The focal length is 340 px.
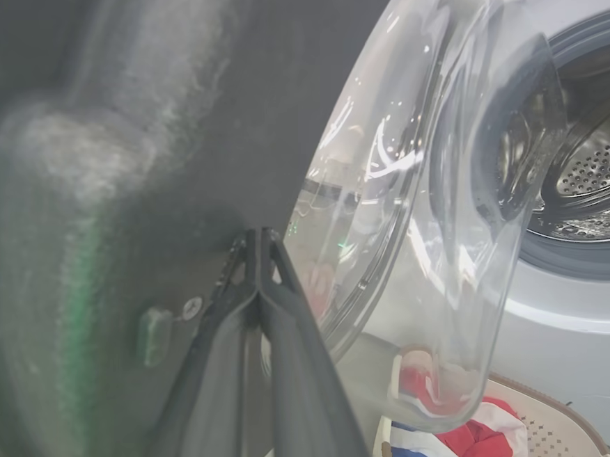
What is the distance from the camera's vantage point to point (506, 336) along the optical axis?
1.883ft

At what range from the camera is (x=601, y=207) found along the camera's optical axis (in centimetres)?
76.3

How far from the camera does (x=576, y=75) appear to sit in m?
0.683

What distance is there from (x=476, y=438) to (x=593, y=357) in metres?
0.215

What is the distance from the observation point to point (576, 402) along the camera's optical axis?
594 mm

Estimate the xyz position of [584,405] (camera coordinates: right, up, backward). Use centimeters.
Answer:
(46.2, -29.3, -59.2)

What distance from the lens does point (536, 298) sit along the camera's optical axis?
54.6cm

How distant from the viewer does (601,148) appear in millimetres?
758

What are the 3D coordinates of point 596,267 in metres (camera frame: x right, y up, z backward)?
(0.403, -0.054, -0.496)

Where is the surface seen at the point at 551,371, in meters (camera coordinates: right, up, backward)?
(0.398, -0.231, -0.582)

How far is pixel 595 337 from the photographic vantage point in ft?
1.718

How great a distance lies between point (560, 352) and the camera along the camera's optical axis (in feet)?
1.829

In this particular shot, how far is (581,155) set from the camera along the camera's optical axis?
0.776 metres
